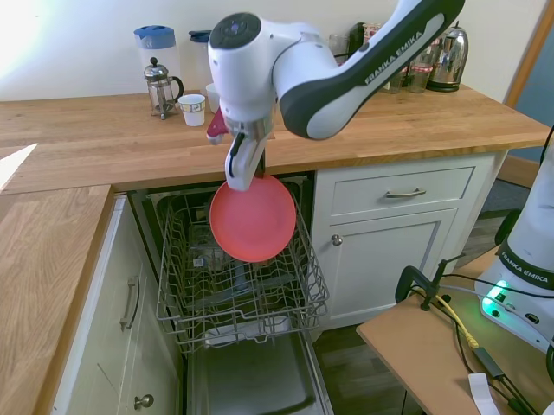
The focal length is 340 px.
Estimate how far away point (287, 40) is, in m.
0.454
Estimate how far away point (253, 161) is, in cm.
60.6
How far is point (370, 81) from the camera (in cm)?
42.1
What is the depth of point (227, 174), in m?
0.572
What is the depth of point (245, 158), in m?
0.560
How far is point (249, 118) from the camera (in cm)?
51.9
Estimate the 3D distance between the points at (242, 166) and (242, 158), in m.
0.013
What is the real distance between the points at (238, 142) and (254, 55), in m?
0.153
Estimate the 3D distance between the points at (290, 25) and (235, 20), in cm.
8.1
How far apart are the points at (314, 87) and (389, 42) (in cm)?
9.8
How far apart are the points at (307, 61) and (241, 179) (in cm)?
21.6
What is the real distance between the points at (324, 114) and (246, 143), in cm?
17.8
